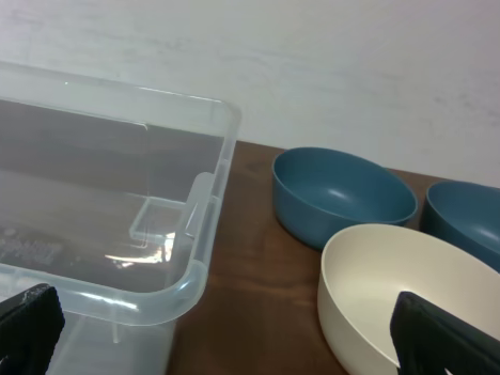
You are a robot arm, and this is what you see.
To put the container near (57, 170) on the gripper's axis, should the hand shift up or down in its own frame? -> Move the gripper down.
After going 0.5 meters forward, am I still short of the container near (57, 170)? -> No
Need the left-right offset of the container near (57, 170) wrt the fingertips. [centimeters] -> Close to 19.4 centimeters left.
